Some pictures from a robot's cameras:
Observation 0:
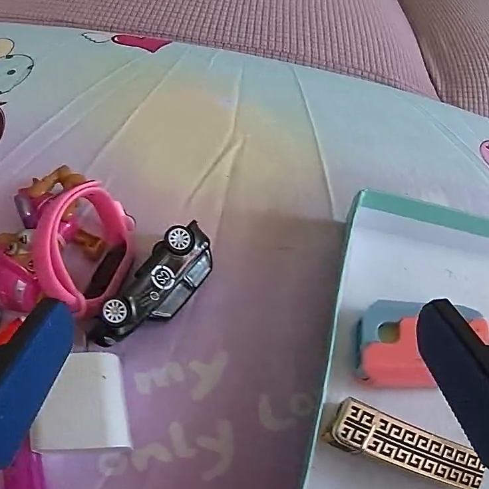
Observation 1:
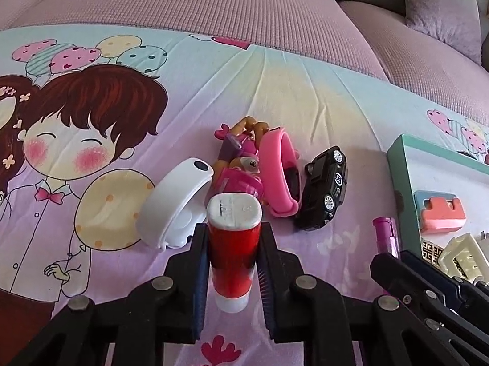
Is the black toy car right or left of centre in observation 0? left
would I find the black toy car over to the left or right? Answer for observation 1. right
